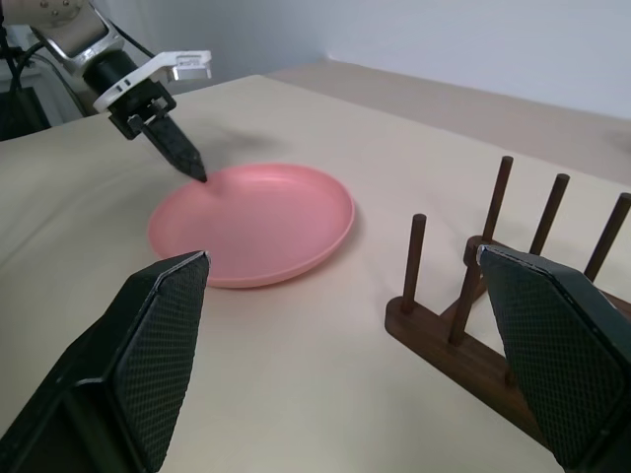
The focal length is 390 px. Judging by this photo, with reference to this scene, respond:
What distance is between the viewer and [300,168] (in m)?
0.43

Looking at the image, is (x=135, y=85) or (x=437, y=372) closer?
(x=437, y=372)

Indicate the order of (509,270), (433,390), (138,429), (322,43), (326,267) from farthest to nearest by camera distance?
(322,43) > (326,267) > (433,390) > (509,270) > (138,429)

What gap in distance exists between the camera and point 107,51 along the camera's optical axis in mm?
359

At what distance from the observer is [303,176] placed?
1.416 feet

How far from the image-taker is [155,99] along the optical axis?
378 millimetres

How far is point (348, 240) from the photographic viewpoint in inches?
14.14

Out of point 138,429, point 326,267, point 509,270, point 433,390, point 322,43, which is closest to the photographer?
point 138,429

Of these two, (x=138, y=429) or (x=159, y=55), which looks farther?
(x=159, y=55)

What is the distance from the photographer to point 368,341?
0.27 meters

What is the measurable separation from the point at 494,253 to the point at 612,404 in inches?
1.71

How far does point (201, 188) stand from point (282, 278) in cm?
17.2

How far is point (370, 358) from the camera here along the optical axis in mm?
263

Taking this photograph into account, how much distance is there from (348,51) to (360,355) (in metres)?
0.79

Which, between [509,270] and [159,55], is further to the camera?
[159,55]

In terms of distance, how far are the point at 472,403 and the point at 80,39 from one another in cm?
42.6

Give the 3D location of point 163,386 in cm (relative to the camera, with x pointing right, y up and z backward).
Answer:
(-2.7, -2.7, -7.1)

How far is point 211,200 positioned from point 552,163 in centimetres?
39.7

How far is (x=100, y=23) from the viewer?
352 millimetres

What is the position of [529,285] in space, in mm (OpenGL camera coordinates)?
(45, -10, -79)

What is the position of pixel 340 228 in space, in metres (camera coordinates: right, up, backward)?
(0.028, 0.008, -0.354)

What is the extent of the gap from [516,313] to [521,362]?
10 millimetres

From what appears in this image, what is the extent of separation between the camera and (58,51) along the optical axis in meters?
0.34
